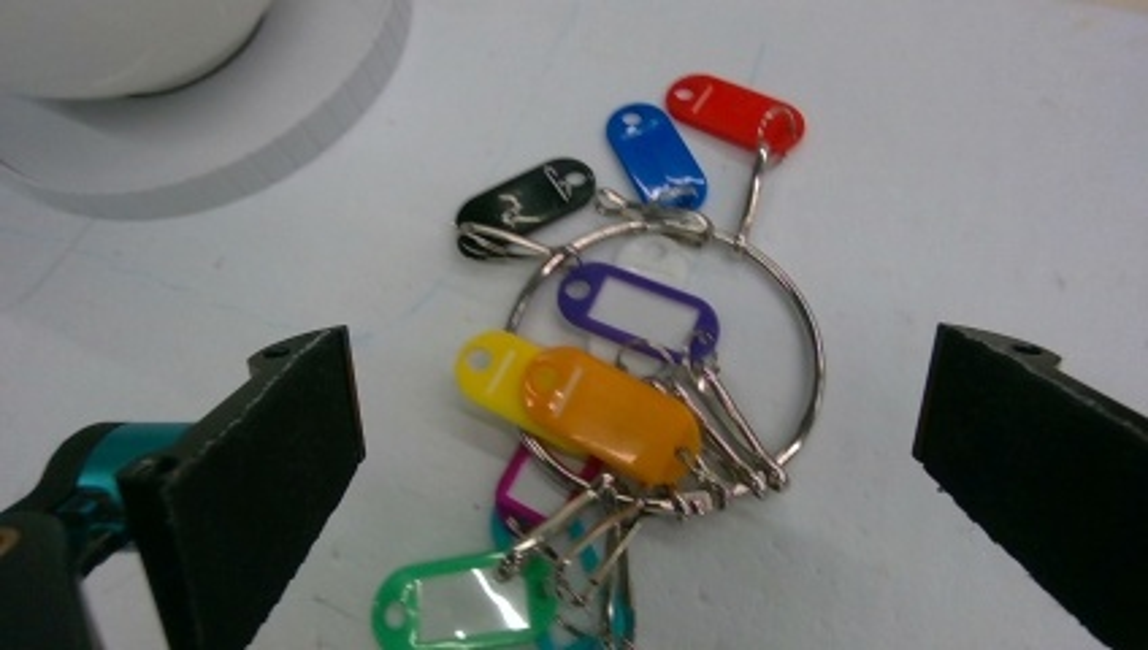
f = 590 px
Question: Find the true width of the orange key tag near (591, 404). [centimeters]
Answer: 2.2 cm

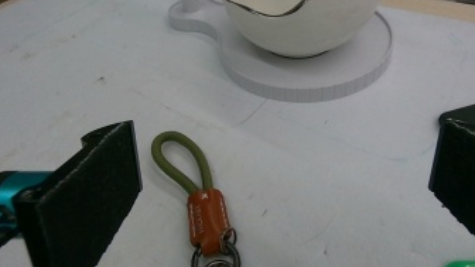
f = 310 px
Question: Find the true width of the orange tag near (208, 219). [centimeters]
Answer: 2.3 cm

